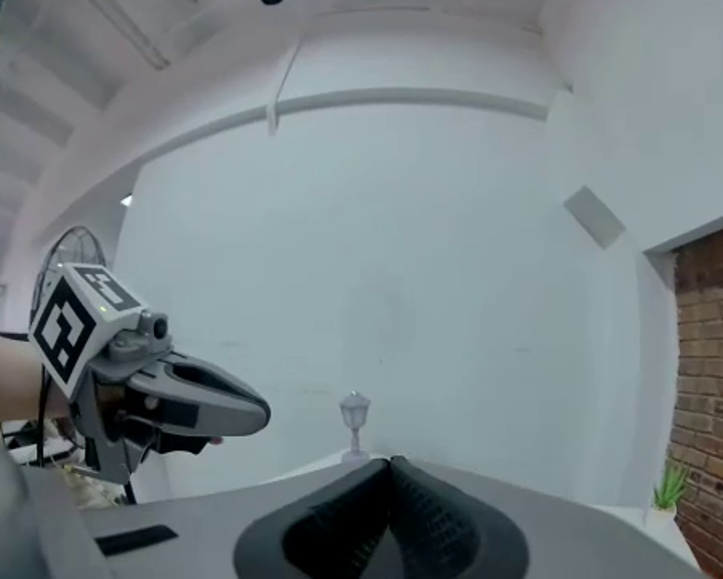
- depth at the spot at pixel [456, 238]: 88.1 centimeters
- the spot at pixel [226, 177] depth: 117.3 centimeters
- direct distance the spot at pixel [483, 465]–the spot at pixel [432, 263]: 78.2 centimeters
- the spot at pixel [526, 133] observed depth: 93.9 centimeters
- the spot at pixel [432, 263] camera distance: 87.5 centimeters
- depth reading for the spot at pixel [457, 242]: 87.6 centimeters
